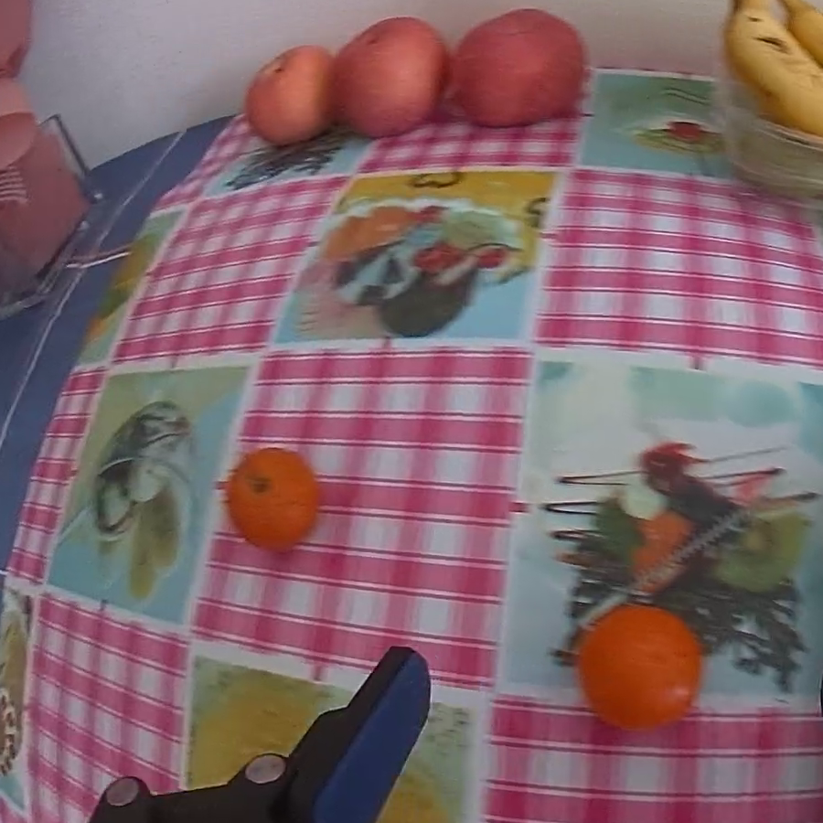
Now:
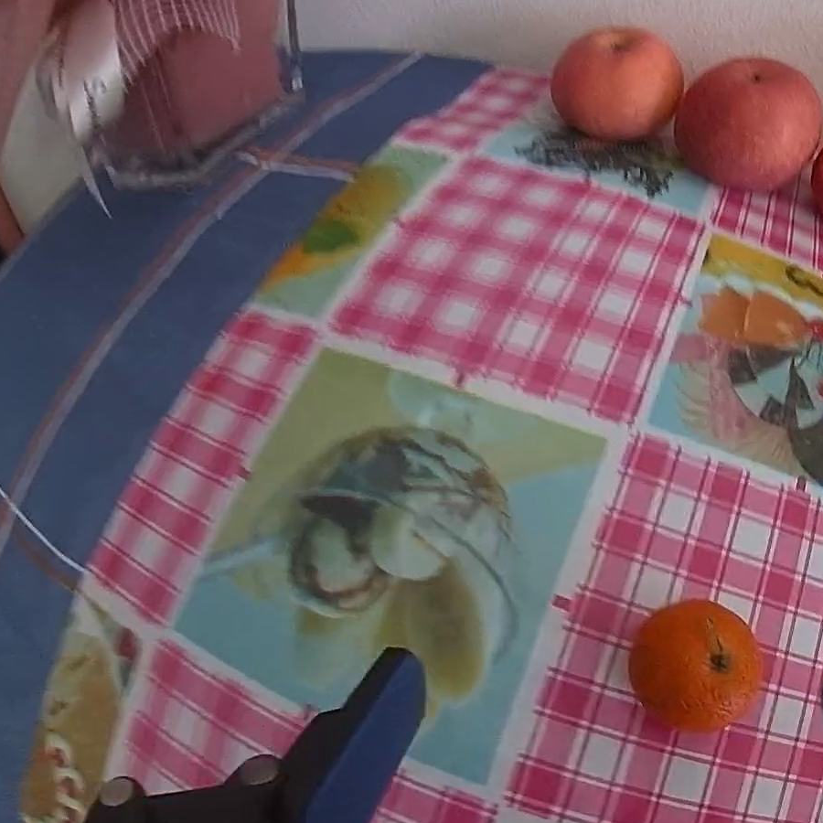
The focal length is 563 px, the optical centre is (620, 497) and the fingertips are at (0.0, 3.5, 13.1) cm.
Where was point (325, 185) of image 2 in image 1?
[113, 265]
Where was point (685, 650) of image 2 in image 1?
[240, 487]
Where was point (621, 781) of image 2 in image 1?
[257, 606]
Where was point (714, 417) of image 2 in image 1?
[320, 319]
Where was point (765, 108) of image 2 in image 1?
[374, 63]
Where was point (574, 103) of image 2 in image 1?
[260, 129]
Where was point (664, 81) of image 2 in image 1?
[314, 80]
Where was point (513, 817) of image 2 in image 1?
[197, 644]
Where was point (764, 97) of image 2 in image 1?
[371, 55]
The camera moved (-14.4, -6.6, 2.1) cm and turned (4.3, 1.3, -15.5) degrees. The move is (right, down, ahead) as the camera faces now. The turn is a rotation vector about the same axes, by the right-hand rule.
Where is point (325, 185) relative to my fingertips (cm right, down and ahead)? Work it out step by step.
Match in image 1: (113, 265)
Lens distortion: too large to triangulate
Depth: about 22.1 cm
Right of the camera: about -14.8 cm
Down from the camera: about -15.6 cm
Offset = (right, down, depth) - fingertips = (-14.8, -15.6, 22.1) - (0.0, 3.5, 13.1) = (-14.8, -19.1, 9.0) cm
Between the fingers? no
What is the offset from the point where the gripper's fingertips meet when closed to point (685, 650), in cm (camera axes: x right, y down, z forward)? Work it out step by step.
Match in image 1: (240, 487)
Lens distortion: too large to triangulate
Depth: about 13.6 cm
Right of the camera = (x - centre x) * depth / focal length = (685 - 620) * 13.6 / 563 = 1.6 cm
Down from the camera = (y - centre y) * depth / focal length = (650 - 497) * 13.6 / 563 = 3.7 cm
Offset = (right, down, depth) - fingertips = (1.6, 3.7, 13.6) - (0.0, 3.5, 13.1) = (1.6, 0.2, 0.5) cm
Between the fingers? yes
